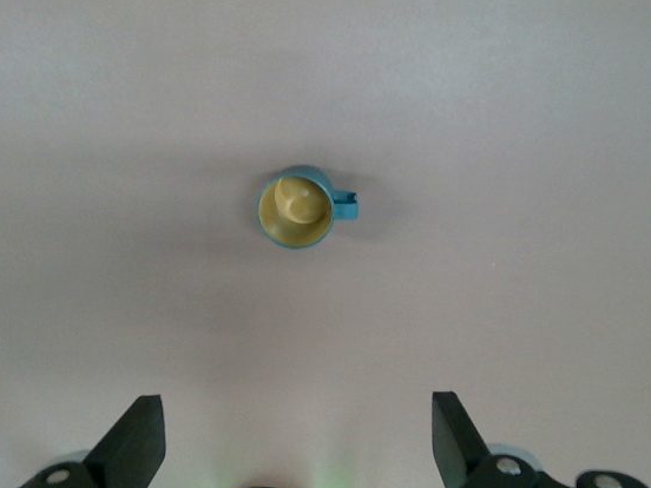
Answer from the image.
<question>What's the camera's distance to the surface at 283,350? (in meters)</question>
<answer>It's 0.636m away.</answer>
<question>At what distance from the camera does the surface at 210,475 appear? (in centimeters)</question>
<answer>The surface at 210,475 sits about 71.0cm away.</answer>
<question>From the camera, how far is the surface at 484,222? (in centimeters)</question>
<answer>It's 56.4cm away.</answer>
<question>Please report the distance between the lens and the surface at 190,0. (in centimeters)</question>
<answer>50.9cm, roughly.</answer>
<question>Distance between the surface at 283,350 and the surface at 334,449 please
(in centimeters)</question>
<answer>Approximately 17.8cm.</answer>
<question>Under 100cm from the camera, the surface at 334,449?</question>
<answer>Yes.</answer>
